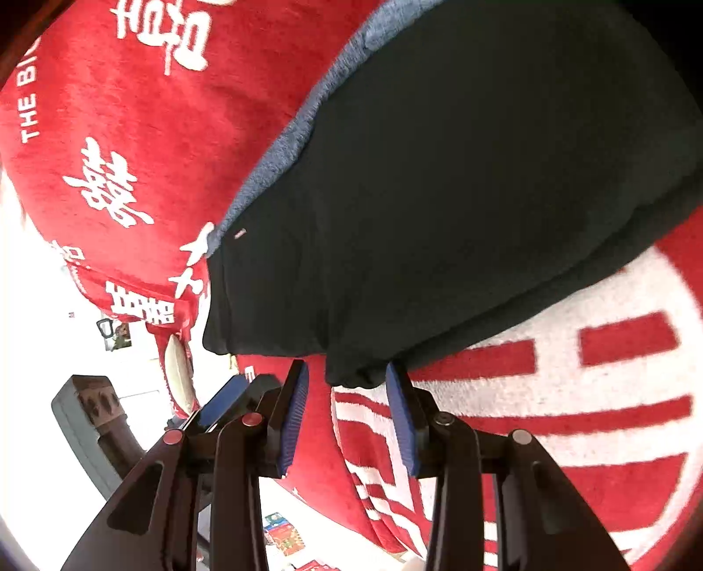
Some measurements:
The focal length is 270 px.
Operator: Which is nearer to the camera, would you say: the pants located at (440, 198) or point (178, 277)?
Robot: the pants located at (440, 198)
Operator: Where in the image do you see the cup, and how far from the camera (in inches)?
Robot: no cup in view
